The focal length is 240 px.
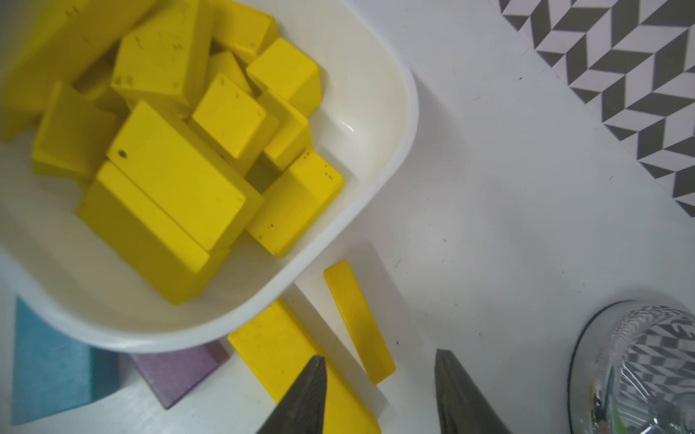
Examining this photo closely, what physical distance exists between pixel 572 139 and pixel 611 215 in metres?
0.079

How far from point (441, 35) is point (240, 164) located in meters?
0.235

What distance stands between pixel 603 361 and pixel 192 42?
1.043ft

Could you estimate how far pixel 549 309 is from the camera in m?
0.194

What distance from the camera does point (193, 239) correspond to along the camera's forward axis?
10.9 centimetres

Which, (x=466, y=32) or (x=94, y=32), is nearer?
(x=94, y=32)

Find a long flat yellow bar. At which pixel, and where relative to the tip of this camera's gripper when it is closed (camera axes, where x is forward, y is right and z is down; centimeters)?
(278, 345), offset (3.9, -5.1, 1.1)

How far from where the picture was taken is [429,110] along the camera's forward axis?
0.715 feet

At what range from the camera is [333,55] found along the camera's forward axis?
15.0cm

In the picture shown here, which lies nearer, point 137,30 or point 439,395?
point 439,395

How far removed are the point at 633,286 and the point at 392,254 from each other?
0.228 m

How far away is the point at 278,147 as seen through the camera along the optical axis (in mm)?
139

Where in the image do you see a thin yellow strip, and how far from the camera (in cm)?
[357, 319], 13.9 cm

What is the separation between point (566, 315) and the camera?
7.70 inches

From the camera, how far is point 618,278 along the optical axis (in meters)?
0.217

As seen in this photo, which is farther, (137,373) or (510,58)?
(510,58)

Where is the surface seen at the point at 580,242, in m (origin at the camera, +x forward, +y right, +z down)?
(0.218, 0.195, 0.014)

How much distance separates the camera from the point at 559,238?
0.214 m

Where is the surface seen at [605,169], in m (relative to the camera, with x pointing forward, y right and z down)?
(0.248, 0.248, -0.054)
